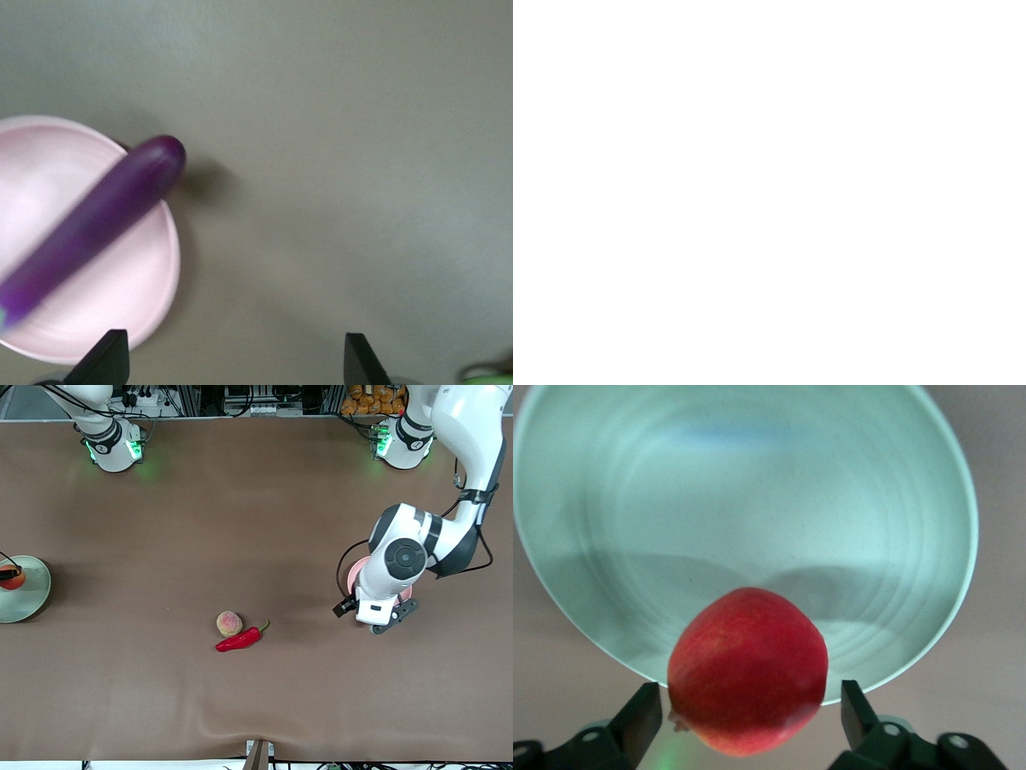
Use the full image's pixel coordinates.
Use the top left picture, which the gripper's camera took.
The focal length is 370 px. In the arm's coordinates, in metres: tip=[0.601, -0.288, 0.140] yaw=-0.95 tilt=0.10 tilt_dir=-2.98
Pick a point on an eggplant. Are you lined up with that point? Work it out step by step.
Eggplant: at (87, 233)
Spot straight below the gripper: (254, 259)
Gap right in the image: about -0.109 m
Gap up in the image: about 0.036 m
Image right, in the arm's axes = (cos(yaw), sin(yaw)) = (cos(-0.95), sin(-0.95)) = (0.582, -0.813)
Image up, in the arm's axes = (-sin(yaw), cos(yaw)) = (0.813, 0.582)
Move = gap right * image right + gap up * image up = -0.109 * (0.582, -0.813) + 0.036 * (0.813, 0.582) = (-0.034, 0.110) m
Goal = tip + move = (0.601, -0.288) + (-0.034, 0.110) = (0.567, -0.178) m
Distance to move = sqrt((-0.034)^2 + 0.110^2) = 0.115 m
Lined up (within 0.02 m)? 0.115 >= 0.02, so no
